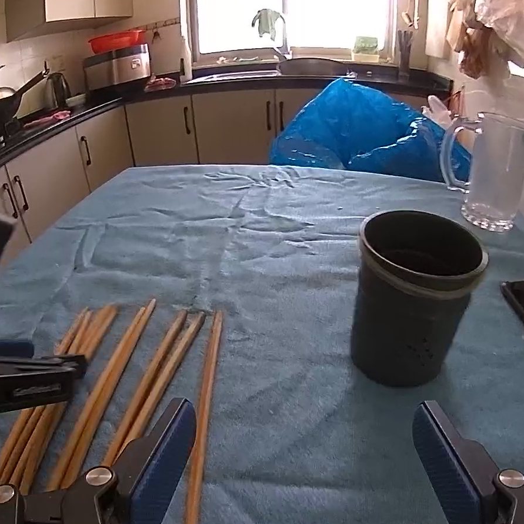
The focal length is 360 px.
Along its longest axis, how long is the dark holder cup, in cm? Roughly is fine. Say it as you would aloud.
Twelve centimetres.

Work out whether the blue plastic bag or the dark holder cup is the more distant one.
The blue plastic bag.

I'm wondering how far the blue plastic bag at 354,127 is from the dark holder cup at 419,329. Report lengths in cm. Roughly is fine. Say it as you would aloud.
Sixty-nine centimetres.

